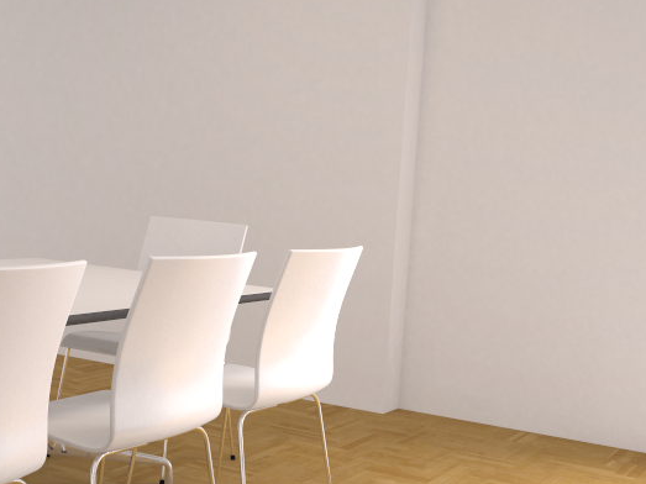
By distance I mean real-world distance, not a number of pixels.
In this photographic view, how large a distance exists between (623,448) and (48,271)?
11.8 ft

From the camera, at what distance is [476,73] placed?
536 centimetres

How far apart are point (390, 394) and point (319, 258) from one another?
241 cm

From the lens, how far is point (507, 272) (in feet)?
17.4

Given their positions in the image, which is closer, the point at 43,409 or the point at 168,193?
the point at 43,409

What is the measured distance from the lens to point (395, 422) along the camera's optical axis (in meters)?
5.25

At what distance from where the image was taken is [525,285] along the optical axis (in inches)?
208

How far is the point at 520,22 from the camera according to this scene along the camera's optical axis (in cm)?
525

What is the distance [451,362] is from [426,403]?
25 cm

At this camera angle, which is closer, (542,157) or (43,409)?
(43,409)

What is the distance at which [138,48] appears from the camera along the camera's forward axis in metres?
6.09

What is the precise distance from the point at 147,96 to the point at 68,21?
29.4 inches

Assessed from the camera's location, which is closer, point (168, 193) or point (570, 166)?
point (570, 166)

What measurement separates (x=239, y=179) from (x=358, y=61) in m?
0.91

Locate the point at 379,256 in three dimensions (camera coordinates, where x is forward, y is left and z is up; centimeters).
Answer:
(542, -28, -7)

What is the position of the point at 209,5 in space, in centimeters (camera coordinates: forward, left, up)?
(586, 61, 128)

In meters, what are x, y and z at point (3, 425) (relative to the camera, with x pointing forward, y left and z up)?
(2.23, 0.65, -0.37)

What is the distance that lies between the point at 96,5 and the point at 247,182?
1.45 metres

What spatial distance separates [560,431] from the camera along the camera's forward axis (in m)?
5.21

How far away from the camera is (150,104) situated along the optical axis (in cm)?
606

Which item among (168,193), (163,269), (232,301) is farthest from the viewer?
(168,193)

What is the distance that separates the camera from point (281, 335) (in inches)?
127

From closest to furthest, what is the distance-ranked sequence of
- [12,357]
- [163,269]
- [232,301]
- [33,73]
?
[12,357], [163,269], [232,301], [33,73]
